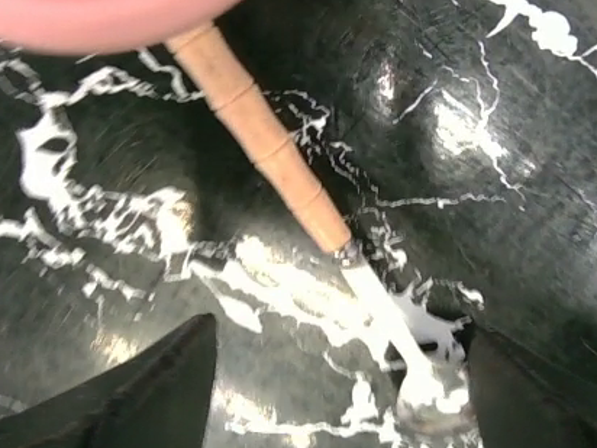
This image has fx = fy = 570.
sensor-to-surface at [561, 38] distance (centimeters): 14.1
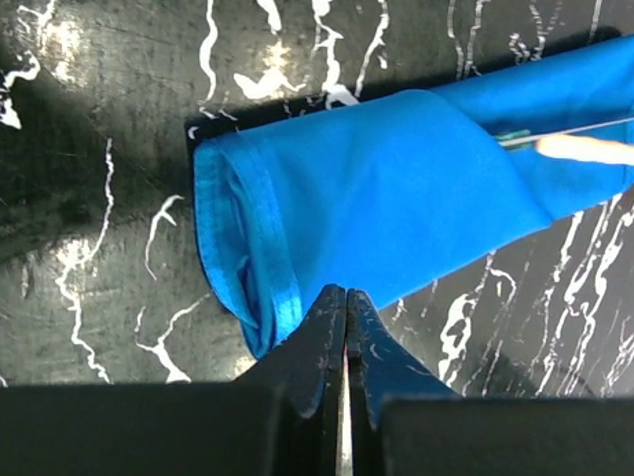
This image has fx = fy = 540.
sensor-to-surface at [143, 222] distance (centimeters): 15.9
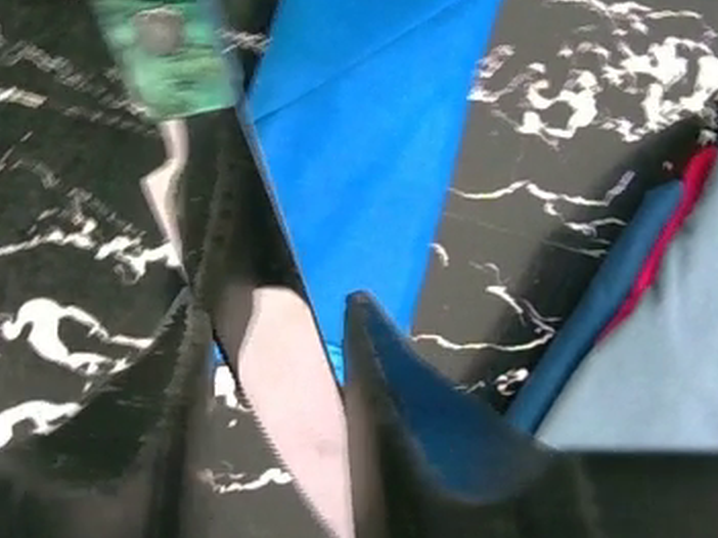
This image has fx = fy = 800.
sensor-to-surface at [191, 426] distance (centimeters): 8.4
